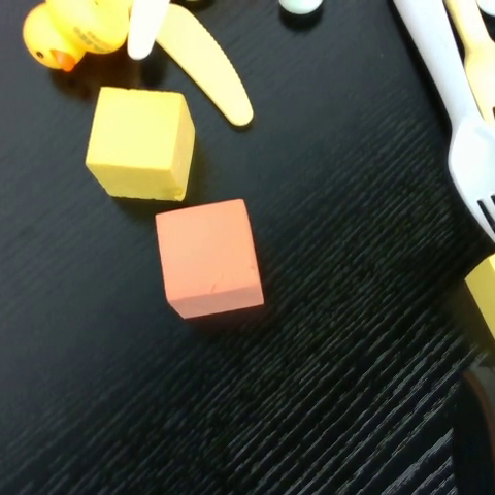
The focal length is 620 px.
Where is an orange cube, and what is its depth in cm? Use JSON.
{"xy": [205, 241], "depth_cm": 23.5}
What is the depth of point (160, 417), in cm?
25.2
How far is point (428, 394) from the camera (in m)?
0.248
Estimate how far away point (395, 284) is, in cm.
26.3
